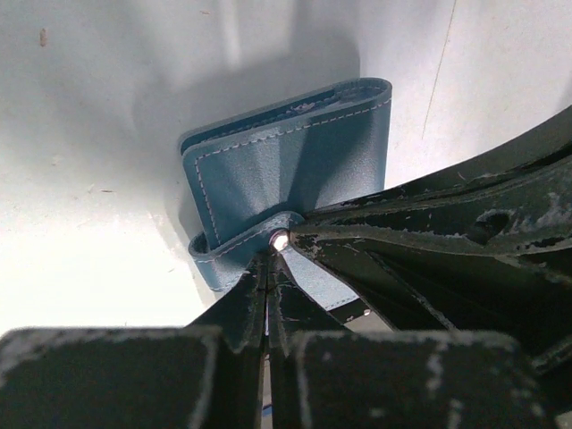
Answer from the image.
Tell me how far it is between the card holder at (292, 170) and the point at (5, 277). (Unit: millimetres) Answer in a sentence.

The point at (5, 277) lies at a distance from the card holder at (292, 170) of about 101 mm.

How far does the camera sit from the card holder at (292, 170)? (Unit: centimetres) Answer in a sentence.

The distance between the lens and the card holder at (292, 170) is 13.3 cm.

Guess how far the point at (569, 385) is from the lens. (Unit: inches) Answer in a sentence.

The point at (569, 385) lies at roughly 3.0 in from the camera.

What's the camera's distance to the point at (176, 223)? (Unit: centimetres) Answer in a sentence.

In camera coordinates, the point at (176, 223) has a depth of 14.0 cm.

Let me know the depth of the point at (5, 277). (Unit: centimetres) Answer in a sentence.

The point at (5, 277) lies at roughly 12.1 cm from the camera.

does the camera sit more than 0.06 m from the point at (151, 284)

Yes

